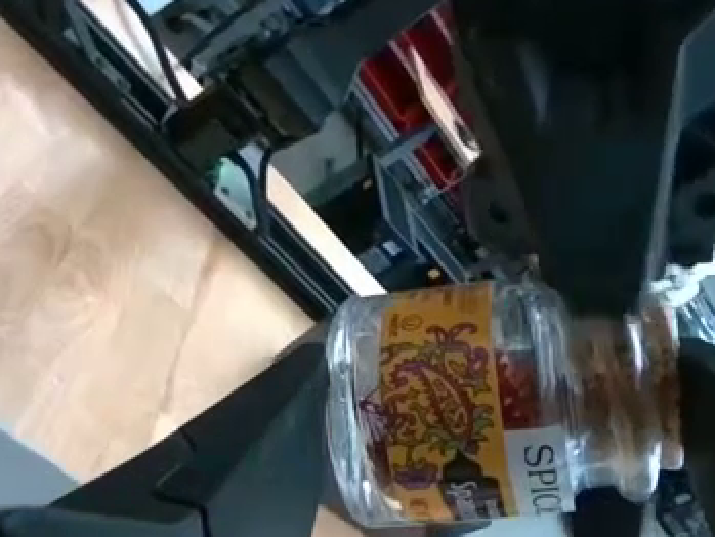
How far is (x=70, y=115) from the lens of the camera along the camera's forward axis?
493 mm

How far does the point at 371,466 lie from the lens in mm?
103

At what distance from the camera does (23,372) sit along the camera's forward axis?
35.3 cm

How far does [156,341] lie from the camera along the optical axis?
44.9cm

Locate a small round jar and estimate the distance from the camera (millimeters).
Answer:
[457, 402], 99 millimeters

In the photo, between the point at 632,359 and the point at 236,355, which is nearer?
the point at 632,359

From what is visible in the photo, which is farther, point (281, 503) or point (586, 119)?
point (586, 119)

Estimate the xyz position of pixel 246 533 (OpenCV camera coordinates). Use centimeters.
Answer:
(-1.1, 2.7, 7.0)

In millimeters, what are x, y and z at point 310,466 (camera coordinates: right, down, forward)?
(-6, 26, 91)

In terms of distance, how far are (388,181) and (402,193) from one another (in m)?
0.115

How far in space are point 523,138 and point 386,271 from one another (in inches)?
87.34

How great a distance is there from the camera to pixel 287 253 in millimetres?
636

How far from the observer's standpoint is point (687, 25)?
0.116m

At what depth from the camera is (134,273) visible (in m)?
0.465

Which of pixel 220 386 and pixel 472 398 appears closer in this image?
pixel 472 398

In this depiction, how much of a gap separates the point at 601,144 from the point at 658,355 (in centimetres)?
3.9

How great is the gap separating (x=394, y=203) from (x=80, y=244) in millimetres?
2021

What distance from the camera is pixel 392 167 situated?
10.095 ft
